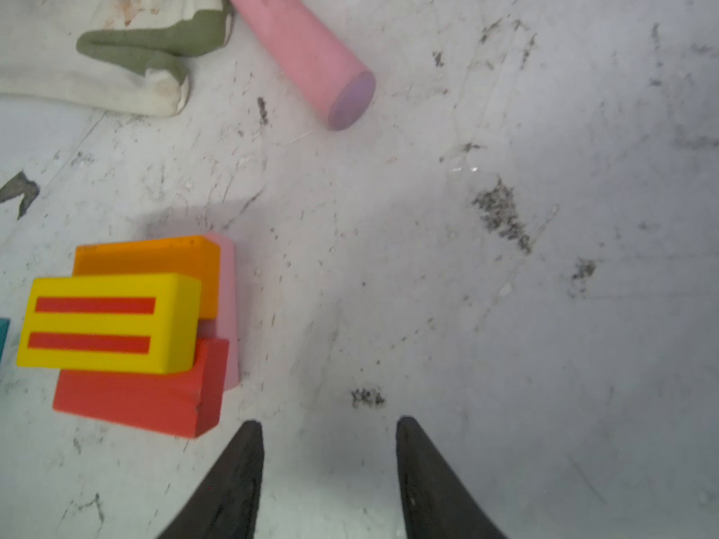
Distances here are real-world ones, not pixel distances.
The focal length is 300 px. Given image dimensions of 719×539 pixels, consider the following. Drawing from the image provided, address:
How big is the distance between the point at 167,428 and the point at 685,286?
0.178 metres

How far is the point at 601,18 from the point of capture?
0.132 m

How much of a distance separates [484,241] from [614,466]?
0.256 ft

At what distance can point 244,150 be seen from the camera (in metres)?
0.141

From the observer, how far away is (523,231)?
12.2 centimetres

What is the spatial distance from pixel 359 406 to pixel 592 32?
169 millimetres

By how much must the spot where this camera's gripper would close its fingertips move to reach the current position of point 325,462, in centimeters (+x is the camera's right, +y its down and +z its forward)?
(-0.2, 2.1, 2.2)

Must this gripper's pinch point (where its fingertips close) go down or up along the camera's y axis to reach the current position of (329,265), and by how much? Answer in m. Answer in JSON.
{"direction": "up", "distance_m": 0.049}

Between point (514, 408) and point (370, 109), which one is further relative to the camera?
point (370, 109)

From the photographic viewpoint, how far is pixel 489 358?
117 mm

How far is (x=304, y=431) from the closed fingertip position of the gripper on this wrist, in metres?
0.029

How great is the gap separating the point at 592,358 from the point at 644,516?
0.044 m

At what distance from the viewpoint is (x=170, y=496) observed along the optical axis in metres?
0.121

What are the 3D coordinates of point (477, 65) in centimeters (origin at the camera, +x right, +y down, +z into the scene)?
(5.0, -8.2, 13.5)

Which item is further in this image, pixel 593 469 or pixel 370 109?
pixel 370 109

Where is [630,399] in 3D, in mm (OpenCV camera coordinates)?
(87, 40, 111)

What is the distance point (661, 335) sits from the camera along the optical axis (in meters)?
0.113

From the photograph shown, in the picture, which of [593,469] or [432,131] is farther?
[432,131]

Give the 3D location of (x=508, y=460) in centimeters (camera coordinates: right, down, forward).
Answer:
(4.9, 6.1, 11.1)

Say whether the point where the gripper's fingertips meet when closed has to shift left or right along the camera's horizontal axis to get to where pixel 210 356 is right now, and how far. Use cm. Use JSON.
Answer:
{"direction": "left", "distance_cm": 4.0}

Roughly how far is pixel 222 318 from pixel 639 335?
0.487ft

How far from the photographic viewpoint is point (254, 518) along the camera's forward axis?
0.279ft

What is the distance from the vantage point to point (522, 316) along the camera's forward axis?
0.118 metres

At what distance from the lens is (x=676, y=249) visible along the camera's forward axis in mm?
117

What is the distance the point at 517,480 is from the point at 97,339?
0.472 feet
